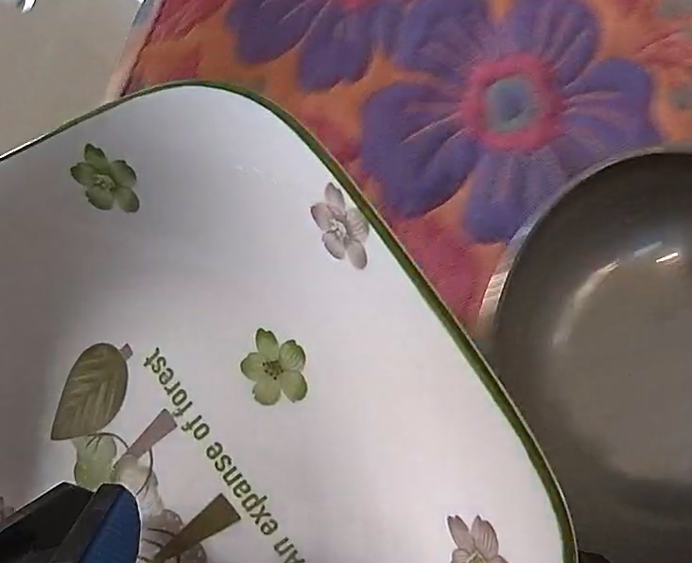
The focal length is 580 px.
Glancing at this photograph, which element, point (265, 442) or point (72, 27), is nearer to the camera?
point (265, 442)

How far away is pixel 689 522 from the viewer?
0.140m

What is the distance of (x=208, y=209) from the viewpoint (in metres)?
0.115

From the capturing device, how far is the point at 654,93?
0.195 metres

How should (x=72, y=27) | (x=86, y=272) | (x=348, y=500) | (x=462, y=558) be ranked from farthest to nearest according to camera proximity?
(x=72, y=27) > (x=86, y=272) > (x=348, y=500) > (x=462, y=558)

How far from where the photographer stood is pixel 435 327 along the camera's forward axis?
0.090 metres

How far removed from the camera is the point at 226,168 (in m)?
0.108

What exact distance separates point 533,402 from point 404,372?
0.244 feet

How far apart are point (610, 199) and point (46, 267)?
14.9cm

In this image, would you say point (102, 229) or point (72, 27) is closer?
point (102, 229)

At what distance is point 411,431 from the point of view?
0.099 m

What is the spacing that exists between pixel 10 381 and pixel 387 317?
4.70 inches

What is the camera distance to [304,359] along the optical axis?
0.115 meters

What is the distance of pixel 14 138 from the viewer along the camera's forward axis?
0.318 meters

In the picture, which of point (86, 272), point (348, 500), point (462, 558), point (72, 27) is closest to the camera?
point (462, 558)

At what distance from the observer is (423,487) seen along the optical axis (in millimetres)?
99

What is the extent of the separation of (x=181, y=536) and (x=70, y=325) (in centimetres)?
6.3

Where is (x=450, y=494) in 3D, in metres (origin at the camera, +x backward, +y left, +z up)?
(-0.095, -0.018, -0.036)

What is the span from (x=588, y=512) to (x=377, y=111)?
16.1 centimetres

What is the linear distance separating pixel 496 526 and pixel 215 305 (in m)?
0.074

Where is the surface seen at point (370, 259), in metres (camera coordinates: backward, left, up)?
(-0.096, -0.004, 0.004)

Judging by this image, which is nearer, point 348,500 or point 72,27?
point 348,500

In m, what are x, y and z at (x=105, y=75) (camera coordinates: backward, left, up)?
(-0.355, 0.159, 0.143)
